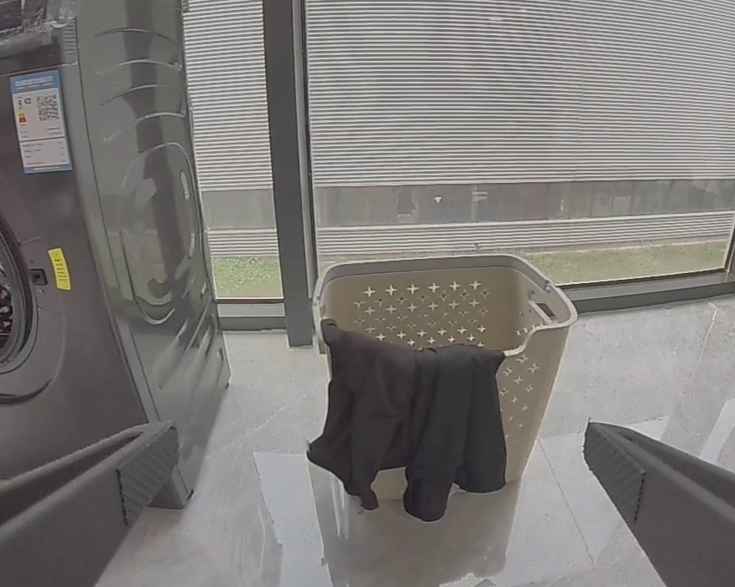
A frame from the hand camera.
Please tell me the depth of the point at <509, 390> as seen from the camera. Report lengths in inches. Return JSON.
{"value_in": 25.0}
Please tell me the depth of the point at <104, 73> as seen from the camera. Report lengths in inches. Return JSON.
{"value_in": 17.1}
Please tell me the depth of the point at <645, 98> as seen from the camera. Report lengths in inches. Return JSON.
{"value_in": 39.7}
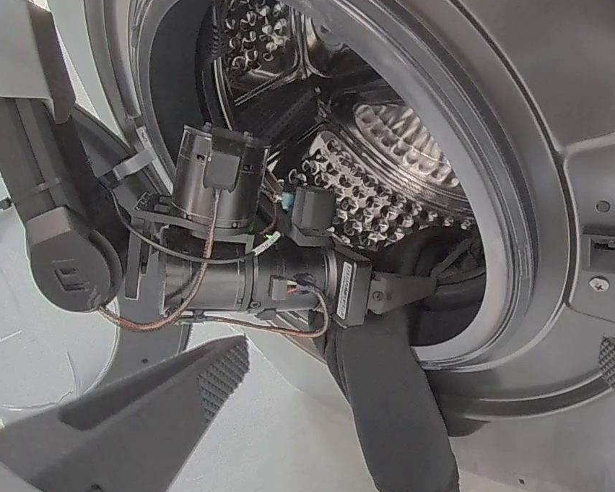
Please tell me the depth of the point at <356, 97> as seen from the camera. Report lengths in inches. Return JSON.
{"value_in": 21.5}
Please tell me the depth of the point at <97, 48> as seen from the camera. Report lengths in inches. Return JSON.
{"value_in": 11.9}
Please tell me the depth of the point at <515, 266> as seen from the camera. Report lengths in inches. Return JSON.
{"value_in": 6.1}
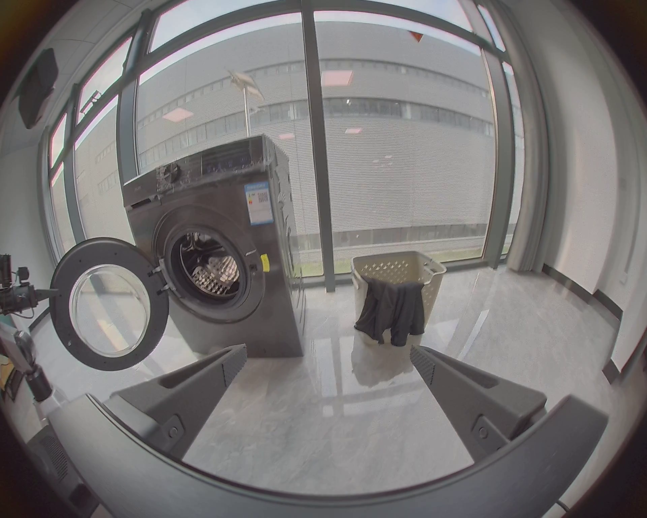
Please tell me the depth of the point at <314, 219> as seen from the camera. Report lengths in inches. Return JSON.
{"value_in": 44.1}
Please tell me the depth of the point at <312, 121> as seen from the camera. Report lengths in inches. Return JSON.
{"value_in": 30.6}
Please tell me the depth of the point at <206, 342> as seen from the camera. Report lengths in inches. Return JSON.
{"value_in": 26.4}
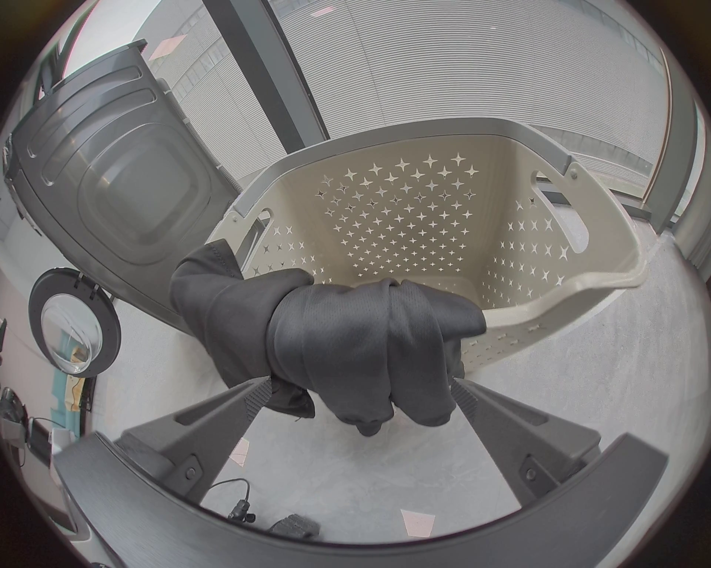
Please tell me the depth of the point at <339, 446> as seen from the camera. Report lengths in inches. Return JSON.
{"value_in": 12.9}
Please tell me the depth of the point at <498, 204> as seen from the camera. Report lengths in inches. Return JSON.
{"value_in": 9.4}
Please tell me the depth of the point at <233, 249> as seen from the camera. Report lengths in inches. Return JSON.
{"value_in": 8.5}
